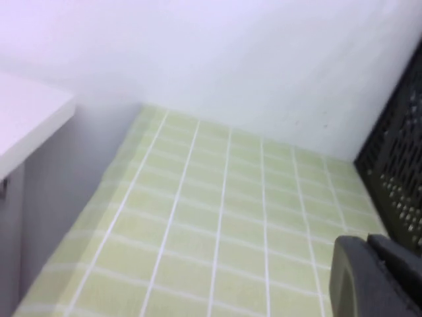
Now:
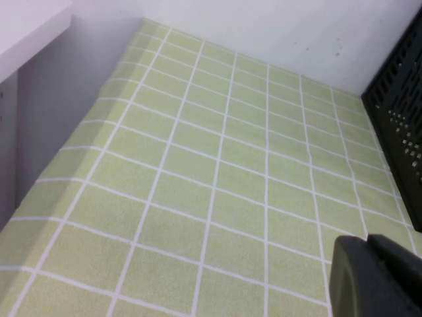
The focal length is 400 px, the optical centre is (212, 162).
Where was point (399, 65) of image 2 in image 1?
[385, 133]
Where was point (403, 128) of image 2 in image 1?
[396, 192]
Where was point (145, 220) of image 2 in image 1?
[148, 304]
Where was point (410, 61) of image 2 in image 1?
[394, 130]
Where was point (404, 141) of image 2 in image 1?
[399, 205]
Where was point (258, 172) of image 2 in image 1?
[258, 246]
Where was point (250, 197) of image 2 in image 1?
[252, 273]
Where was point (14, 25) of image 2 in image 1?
[22, 118]
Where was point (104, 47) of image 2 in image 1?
[106, 131]
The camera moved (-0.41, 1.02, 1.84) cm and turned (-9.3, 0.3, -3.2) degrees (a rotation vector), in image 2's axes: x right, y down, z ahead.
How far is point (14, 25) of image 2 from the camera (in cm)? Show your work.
Match in image 1: (22, 118)
Lens distortion: small
Corrected for the turn = (22, 118) rotated by (9.3, -0.3, 3.2) degrees = (18, 39)
Parallax in y = 39 - 25 = 14 px
Pixels from centre = 39 - 162 = -123 px
Depth = (focal length * move down - pixels from centre * move ahead) / parallax = (400 * 1.02 - (-123) * 1.84) / 14 = (408 - (-226.32)) / 14 = 634.32 / 14 = 45.3 cm
